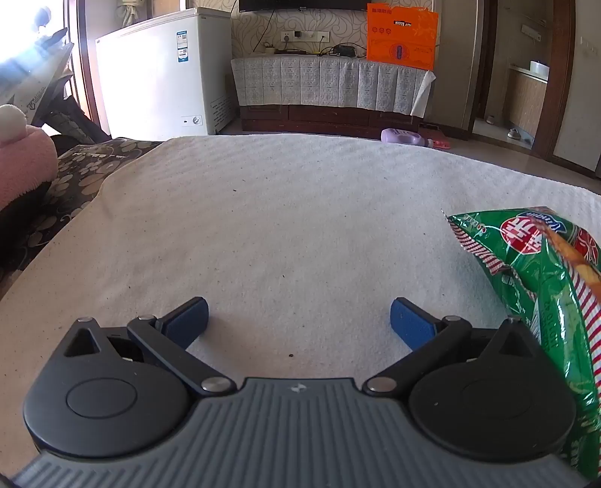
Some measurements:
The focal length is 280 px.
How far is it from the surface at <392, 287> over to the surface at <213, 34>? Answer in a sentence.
The direct distance between the surface at <392, 287> and the surface at <213, 34> works out to 6.1 ft.
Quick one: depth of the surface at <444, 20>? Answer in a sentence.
The image puts the surface at <444, 20> at a depth of 4.5 ft.
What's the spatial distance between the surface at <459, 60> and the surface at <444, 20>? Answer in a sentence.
The direct distance between the surface at <459, 60> and the surface at <444, 20> works out to 1.1 ft.
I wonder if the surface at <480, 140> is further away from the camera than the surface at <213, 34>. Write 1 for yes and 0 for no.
1
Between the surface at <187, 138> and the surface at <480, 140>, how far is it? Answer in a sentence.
As the crow flies, the surface at <480, 140> to the surface at <187, 138> is 8.2 ft.
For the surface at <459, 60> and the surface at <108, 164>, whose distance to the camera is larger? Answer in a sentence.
Given the surface at <459, 60> and the surface at <108, 164>, the farther one from the lens is the surface at <459, 60>.
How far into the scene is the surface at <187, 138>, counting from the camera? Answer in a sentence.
The camera is separated from the surface at <187, 138> by 1.3 ft.
